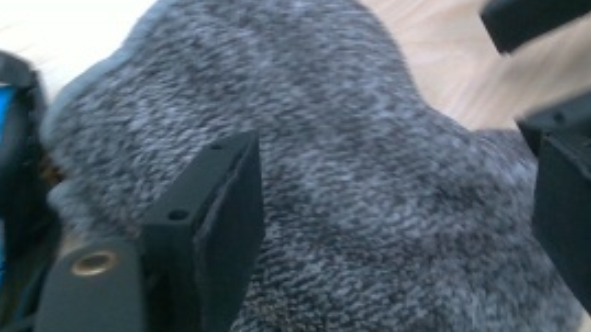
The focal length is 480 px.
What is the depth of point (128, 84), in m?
0.120
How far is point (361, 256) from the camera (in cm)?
12.9
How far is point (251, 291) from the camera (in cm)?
10.2
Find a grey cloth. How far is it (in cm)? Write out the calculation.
Position in the image: (409, 304)
Edge pixels: (233, 329), (422, 104)
Apparent span = sqrt((422 - 233)^2 + (329 - 104)^2) = 294 px
True span ≈ 8.1 cm
Depth = focal length * true span / apparent span = 480 * 8.1 / 294 = 13.2 cm
